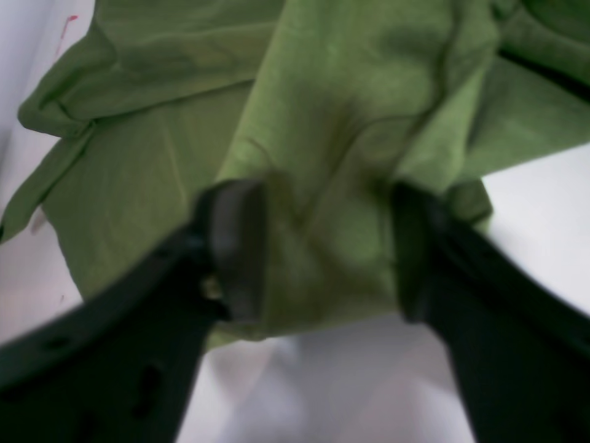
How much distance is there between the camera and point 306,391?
0.163 metres

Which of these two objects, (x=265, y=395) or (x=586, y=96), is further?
(x=265, y=395)

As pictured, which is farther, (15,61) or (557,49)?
(15,61)

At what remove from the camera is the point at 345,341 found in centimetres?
15.2

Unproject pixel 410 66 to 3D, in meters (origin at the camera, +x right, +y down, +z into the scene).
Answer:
(0.042, -0.057, 0.120)

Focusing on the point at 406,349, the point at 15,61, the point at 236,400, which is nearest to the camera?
the point at 406,349

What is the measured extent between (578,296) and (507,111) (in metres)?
0.065

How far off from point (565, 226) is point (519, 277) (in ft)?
0.212

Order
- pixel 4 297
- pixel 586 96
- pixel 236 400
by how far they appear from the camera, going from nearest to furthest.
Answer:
pixel 586 96 < pixel 236 400 < pixel 4 297

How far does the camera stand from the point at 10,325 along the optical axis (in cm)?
46.5

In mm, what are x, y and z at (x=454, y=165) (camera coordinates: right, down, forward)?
(52, -18, 105)

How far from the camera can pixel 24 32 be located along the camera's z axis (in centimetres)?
70.9

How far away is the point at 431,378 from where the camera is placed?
0.418 feet

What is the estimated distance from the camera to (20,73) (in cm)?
72.9

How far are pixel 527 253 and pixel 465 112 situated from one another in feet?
0.180

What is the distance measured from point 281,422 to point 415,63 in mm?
174

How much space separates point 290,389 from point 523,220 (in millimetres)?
132

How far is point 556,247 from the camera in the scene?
10.8 centimetres

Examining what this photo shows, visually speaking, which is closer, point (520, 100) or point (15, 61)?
point (520, 100)

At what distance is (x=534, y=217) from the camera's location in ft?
0.372

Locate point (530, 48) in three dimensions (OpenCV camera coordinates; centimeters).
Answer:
(7.5, -5.5, 10.1)

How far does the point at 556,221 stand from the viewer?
10.9 cm
